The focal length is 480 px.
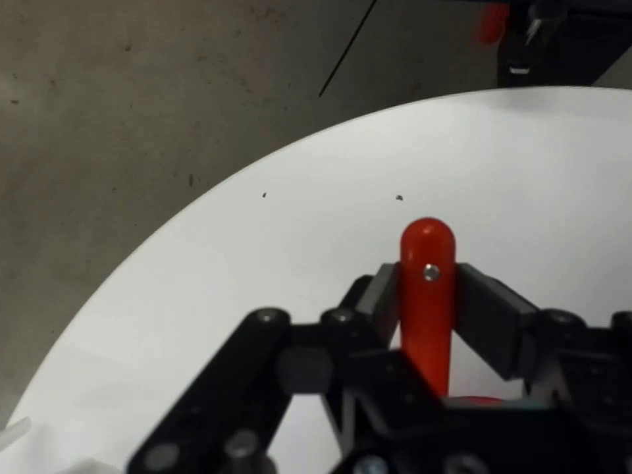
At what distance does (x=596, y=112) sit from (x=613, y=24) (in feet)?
0.545

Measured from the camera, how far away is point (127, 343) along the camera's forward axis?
15.23 inches

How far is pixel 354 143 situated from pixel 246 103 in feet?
2.840

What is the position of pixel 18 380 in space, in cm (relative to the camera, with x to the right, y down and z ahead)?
(-72.4, 35.0, 120.3)

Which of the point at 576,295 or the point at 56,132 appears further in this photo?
the point at 56,132

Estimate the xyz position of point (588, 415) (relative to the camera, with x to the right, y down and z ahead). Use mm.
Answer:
(45, 30, 78)

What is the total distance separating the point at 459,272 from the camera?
0.157 meters

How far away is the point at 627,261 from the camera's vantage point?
13.28 inches

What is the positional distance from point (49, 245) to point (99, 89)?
411mm

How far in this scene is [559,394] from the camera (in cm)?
8.9

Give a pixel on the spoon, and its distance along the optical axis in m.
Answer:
(426, 315), 0.159 m

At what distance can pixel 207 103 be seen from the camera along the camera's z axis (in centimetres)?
119.8

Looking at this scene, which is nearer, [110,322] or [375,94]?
[110,322]

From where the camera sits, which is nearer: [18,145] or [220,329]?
[220,329]

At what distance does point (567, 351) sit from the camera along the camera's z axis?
0.097 m

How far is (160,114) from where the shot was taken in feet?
3.981

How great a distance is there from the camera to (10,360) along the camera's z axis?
121.2 centimetres

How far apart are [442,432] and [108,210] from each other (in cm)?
125.6
